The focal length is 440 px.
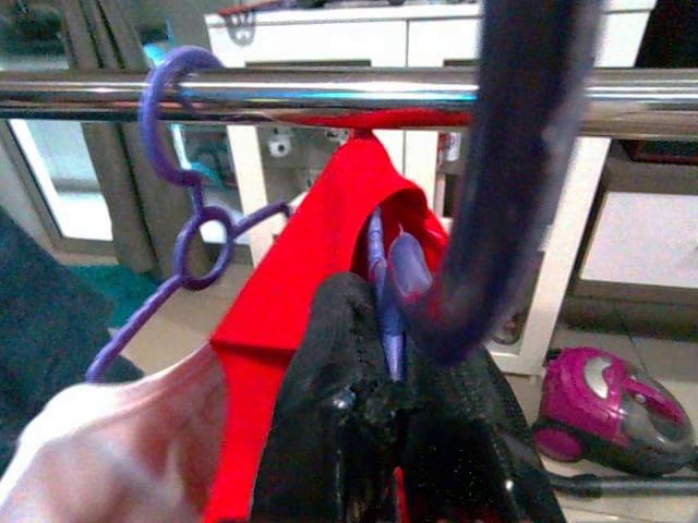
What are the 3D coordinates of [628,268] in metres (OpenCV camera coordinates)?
(0.555, 0.024, 0.861)

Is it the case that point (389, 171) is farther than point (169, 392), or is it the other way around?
point (169, 392)

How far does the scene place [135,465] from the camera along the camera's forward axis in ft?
0.698

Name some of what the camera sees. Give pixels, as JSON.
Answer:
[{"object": "purple hanger", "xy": [387, 286]}]

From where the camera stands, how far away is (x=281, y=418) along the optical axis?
0.202 feet

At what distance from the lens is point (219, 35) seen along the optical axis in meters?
0.771

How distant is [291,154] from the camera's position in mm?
915

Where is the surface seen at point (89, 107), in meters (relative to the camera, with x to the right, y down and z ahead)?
(-0.096, -0.056, 0.164)

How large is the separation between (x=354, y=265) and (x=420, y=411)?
0.191 feet

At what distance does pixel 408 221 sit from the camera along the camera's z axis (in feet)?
0.445

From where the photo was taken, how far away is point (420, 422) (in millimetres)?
62

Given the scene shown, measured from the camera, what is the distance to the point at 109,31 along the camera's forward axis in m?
1.017

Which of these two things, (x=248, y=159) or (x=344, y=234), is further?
(x=248, y=159)

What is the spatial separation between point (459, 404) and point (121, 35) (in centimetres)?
121.9

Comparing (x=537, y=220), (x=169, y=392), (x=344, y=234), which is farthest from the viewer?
(x=169, y=392)

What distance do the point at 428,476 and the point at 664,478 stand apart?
113.0cm

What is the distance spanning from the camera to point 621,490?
877 mm
